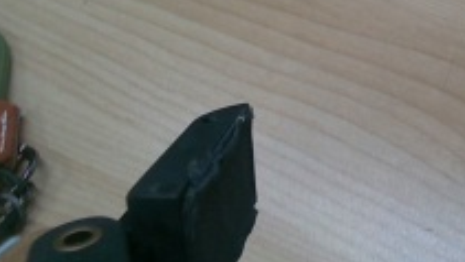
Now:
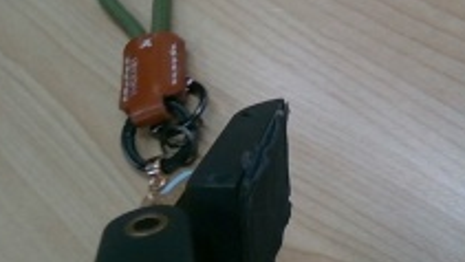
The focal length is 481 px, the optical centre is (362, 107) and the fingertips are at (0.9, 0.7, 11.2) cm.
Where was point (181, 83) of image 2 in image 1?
[10, 149]
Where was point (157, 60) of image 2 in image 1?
out of view
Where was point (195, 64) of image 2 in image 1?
[30, 130]
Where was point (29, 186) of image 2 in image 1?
out of view
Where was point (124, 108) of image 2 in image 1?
out of view
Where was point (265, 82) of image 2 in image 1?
[104, 139]
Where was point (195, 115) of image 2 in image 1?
[22, 180]
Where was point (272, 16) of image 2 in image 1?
[114, 75]
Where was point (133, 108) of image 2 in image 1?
out of view
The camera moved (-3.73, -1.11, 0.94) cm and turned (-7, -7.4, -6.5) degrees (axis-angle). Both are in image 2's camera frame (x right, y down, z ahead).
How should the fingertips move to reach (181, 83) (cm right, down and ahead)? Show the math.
Match in image 1: (10, 149)
Lens distortion: small
Without the rotation = (10, 149) rotated by (7, 7.4, 6.5) degrees = (98, 56)
Disparity in x = 98 - 181 = -83 px
Pixels from centre = 98 - 362 = -264 px
Depth = (focal length * move right - pixels from centre * move ahead) / disparity = (481 * (-3.73) - (-264) * 0.94) / (-83) = (-1794.13 - (-248.16)) / (-83) = -1545.97 / (-83) = 18.6 cm
Right of the camera = (x - centre x) * depth / focal length = (181 - 362) * 18.6 / 481 = -7.0 cm
Down from the camera = (y - centre y) * depth / focal length = (83 - 107) * 18.6 / 481 = -0.9 cm
From the fingertips = (right, down, depth) - fingertips = (-7.0, -0.9, 18.6) - (0.9, 0.7, 11.2) = (-7.9, -1.6, 7.4) cm
Would closing now pinch that exact spot? no
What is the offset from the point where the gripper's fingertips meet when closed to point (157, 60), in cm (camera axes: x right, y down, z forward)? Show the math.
Match in image 1: out of view, so can't triangulate
Depth by eye ~ 18.4 cm
Right of the camera = (x - centre x) * depth / focal length = (157 - 362) * 18.4 / 481 = -7.8 cm
Down from the camera = (y - centre y) * depth / focal length = (60 - 107) * 18.4 / 481 = -1.8 cm
From the fingertips = (right, down, depth) - fingertips = (-7.8, -1.8, 18.4) - (0.9, 0.7, 11.2) = (-8.7, -2.5, 7.2) cm
Would closing now pinch that exact spot? no
